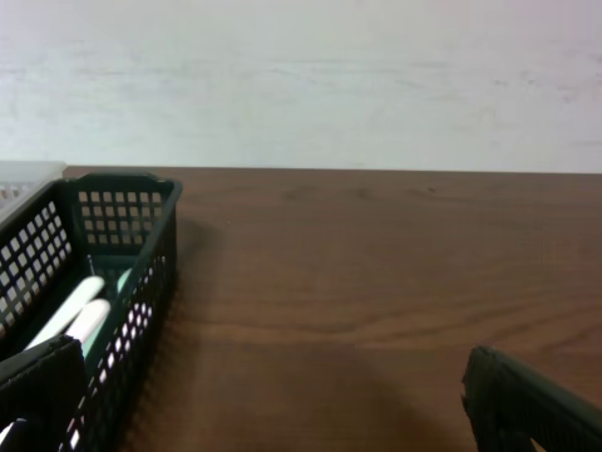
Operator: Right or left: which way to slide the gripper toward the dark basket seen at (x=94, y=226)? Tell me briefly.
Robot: Confirmed: left.
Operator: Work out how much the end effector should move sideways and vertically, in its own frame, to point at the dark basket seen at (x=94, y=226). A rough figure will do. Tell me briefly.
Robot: Move the gripper 18 centimeters left and 10 centimeters down.
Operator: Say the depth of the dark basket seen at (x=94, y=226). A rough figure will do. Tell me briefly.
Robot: I'd estimate 40 centimeters.
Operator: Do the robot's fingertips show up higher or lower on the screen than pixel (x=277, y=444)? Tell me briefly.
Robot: In the photo, the robot's fingertips appear higher than pixel (x=277, y=444).
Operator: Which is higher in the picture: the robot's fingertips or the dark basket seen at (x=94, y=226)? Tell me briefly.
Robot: In the picture, the dark basket seen at (x=94, y=226) appears higher than the robot's fingertips.
